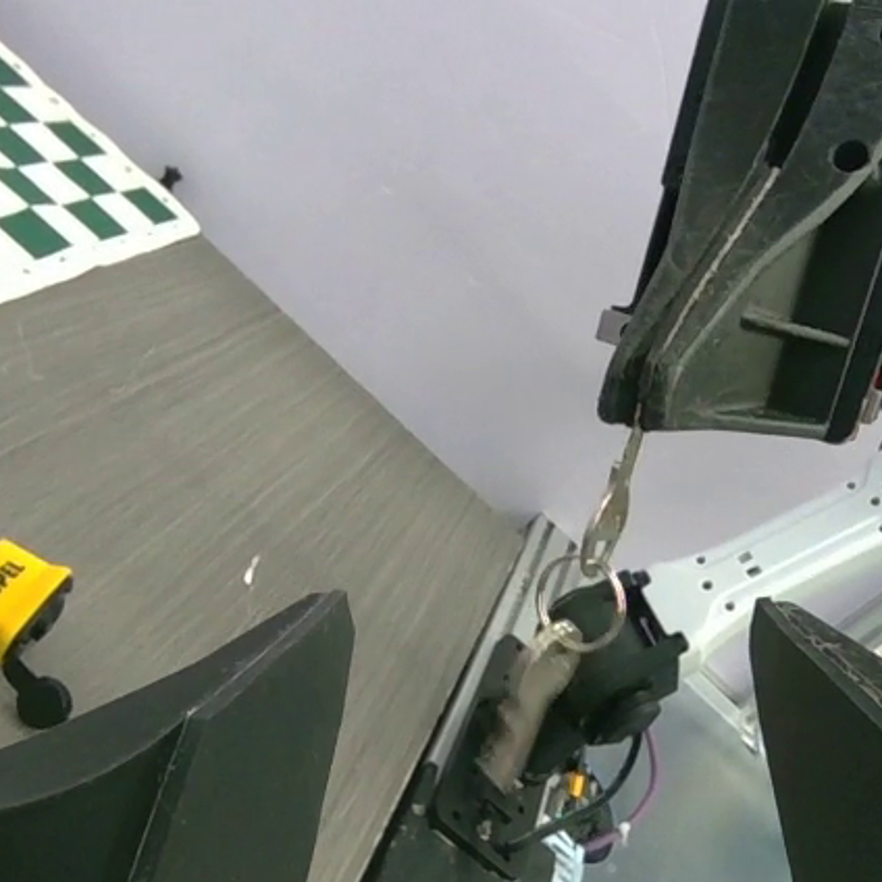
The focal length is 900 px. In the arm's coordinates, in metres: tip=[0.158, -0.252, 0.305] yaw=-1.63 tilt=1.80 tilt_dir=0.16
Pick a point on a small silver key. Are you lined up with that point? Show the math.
Small silver key: at (548, 660)
Where the gripper would land if lowered vertically: below the image
Gap right in the image ≈ 0.185 m
Gap up in the image ≈ 0.299 m
Image right, in the arm's axes = (cos(yaw), sin(yaw)) = (cos(-1.63), sin(-1.63)) = (-0.059, -0.998)
Image up, in the arm's axes = (-sin(yaw), cos(yaw)) = (0.998, -0.059)
Move = gap right × image right + gap up × image up = 0.185 × (-0.059, -0.998) + 0.299 × (0.998, -0.059) = (0.287, -0.202) m
New position = tip + move = (0.158, -0.252) + (0.287, -0.202) = (0.445, -0.454) m
Distance to move = √(0.287² + (-0.202)²) = 0.351 m
Lined up (within 0.02 m)? 0.351 ≥ 0.02, so no
